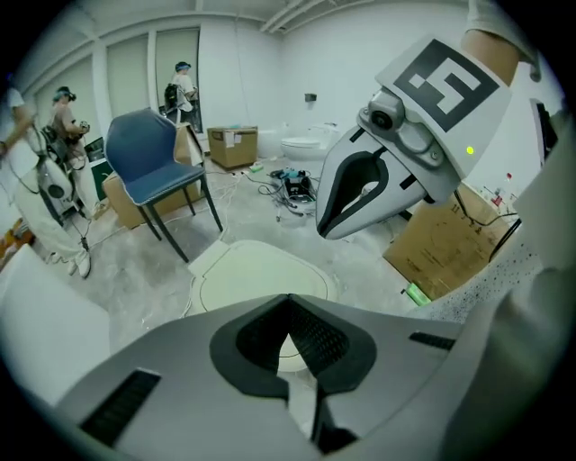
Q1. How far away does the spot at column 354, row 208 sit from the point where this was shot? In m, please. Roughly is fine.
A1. about 0.12 m

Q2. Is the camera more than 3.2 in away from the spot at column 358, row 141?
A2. yep

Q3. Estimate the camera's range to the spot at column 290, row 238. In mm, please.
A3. about 921 mm

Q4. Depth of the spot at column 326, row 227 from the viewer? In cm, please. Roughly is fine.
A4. about 15 cm

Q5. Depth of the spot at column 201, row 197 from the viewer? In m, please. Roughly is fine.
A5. about 1.17 m

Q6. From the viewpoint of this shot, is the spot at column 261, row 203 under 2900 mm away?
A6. yep

